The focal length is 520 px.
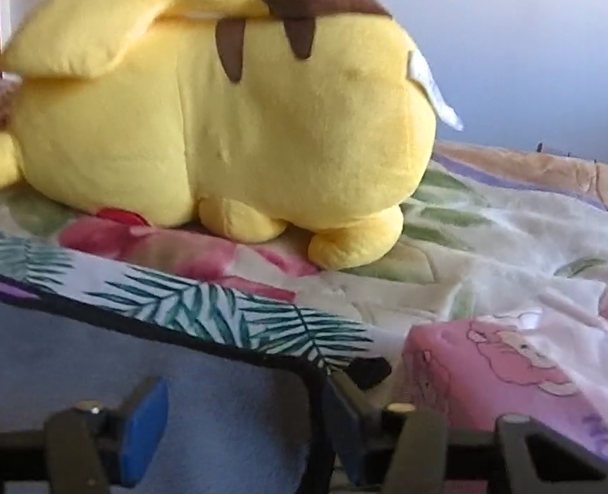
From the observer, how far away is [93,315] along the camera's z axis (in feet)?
0.94

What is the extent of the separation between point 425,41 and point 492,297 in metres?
1.08

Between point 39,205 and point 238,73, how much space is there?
0.21m

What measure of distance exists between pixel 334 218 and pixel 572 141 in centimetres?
117.6

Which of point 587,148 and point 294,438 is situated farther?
point 587,148

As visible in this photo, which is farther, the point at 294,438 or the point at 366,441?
the point at 294,438

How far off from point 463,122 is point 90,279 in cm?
124.3

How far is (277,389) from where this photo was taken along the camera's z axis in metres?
0.25

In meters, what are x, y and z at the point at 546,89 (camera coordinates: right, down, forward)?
(0.658, -0.422, 1.252)

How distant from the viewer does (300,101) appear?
0.38 metres

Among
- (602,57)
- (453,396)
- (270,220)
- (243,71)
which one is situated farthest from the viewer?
(602,57)

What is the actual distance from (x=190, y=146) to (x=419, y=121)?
180 mm

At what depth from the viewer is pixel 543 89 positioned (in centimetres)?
125.6

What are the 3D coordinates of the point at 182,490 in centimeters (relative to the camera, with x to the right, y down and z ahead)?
(-4.7, 9.9, 19.1)

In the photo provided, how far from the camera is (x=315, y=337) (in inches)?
11.88

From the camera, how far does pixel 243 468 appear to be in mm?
205

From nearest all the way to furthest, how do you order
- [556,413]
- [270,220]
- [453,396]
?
[556,413] < [453,396] < [270,220]

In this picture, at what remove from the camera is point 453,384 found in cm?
20.4

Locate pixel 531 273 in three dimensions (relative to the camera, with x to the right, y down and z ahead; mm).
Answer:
(202, 22, 432)

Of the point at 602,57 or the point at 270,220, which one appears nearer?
the point at 270,220

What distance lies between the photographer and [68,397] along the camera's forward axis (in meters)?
0.23

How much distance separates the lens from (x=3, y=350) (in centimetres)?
24.3

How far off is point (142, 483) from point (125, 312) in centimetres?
13.2
